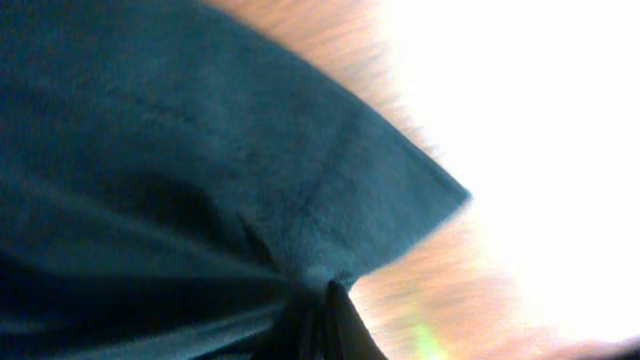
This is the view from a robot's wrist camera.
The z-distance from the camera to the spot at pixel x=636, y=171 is 94 mm.
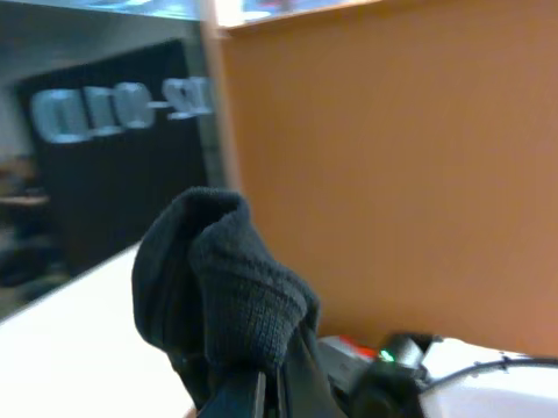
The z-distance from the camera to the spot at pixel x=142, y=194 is 712 mm.
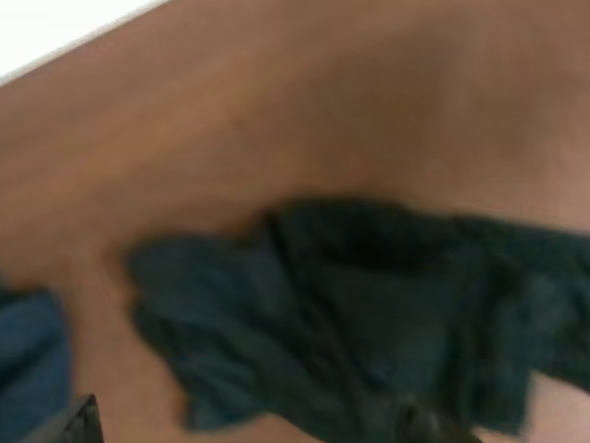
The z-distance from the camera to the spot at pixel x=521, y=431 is 402 mm.
